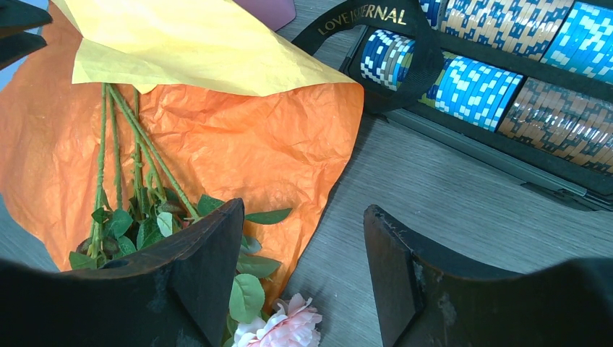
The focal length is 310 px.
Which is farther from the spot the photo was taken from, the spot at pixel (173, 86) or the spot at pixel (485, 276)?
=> spot at pixel (173, 86)
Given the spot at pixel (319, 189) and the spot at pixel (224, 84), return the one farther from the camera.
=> spot at pixel (319, 189)
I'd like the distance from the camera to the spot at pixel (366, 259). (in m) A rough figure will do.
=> 0.28
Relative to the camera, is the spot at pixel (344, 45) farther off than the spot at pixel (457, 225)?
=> Yep
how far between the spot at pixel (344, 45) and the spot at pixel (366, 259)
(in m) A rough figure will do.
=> 0.21
